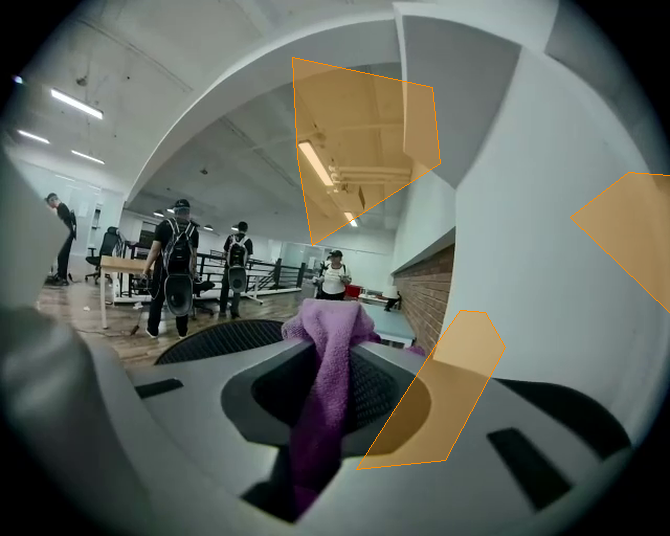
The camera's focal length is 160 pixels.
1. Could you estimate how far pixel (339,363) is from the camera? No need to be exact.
Roughly 9 cm.
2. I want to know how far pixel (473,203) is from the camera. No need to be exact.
Roughly 28 cm.
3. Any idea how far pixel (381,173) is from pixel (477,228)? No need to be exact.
Roughly 251 cm.
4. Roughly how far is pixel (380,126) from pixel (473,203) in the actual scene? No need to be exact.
Roughly 221 cm.
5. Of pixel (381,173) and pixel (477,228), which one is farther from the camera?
Pixel (381,173).
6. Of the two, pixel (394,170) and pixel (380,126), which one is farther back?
Pixel (394,170).
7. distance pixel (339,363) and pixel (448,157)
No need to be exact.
Roughly 51 cm.
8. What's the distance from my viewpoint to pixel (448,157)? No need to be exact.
Roughly 32 cm.
